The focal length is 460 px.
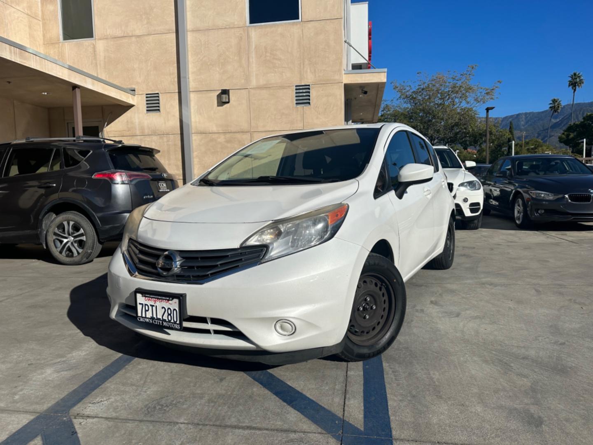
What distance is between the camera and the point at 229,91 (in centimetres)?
1238

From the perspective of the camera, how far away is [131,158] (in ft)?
21.2

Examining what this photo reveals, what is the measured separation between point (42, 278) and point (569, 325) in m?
5.61

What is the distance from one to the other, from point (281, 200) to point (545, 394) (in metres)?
1.92

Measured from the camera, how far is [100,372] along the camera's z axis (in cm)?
303

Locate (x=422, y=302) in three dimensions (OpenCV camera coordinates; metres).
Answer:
(1.19, 0.75, 4.32)

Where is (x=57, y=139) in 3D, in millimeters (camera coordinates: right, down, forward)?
(-3336, -1160, 6418)

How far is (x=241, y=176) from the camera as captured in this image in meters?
3.86

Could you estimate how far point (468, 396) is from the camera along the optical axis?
104 inches

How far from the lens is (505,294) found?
4.55 meters

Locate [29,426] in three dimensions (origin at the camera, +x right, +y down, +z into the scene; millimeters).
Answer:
(-1396, 1069, 2404)

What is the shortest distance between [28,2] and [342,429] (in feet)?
47.3

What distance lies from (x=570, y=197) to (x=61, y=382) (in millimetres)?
8487

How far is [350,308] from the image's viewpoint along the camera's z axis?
272 centimetres

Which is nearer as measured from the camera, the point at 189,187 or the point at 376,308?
the point at 376,308

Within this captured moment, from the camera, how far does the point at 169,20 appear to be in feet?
40.6

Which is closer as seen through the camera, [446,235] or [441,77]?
[446,235]

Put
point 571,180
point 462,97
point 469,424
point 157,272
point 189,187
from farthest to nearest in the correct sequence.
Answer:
point 462,97 → point 571,180 → point 189,187 → point 157,272 → point 469,424

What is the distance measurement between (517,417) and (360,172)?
71.0 inches

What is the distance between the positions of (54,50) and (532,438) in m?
14.8

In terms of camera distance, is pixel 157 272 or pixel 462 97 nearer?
pixel 157 272

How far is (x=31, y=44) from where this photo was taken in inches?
495

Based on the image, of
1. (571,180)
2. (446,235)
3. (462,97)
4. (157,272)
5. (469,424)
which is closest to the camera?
(469,424)
